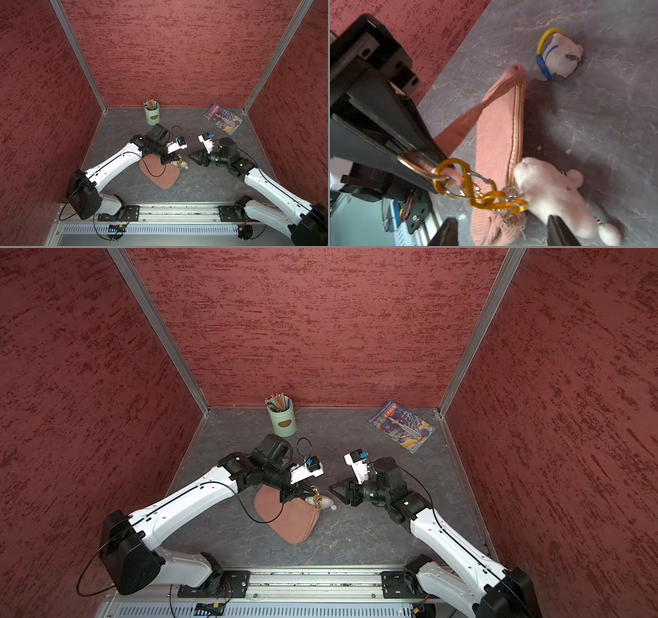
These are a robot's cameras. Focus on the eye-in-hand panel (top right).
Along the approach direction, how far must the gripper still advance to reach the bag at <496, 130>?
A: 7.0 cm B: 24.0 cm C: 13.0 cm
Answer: B
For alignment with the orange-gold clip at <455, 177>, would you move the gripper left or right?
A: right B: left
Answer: B
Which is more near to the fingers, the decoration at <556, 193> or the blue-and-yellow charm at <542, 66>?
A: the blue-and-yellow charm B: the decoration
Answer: B
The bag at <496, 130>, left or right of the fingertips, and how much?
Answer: 0.8 cm left
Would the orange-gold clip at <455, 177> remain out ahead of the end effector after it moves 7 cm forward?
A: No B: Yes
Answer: A
